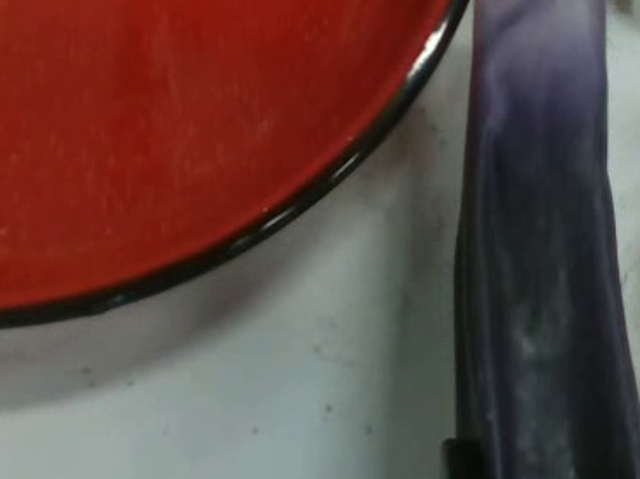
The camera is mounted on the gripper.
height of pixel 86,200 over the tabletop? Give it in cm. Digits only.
0.0
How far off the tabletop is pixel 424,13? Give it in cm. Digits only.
3.0
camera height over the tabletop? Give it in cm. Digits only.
24.7
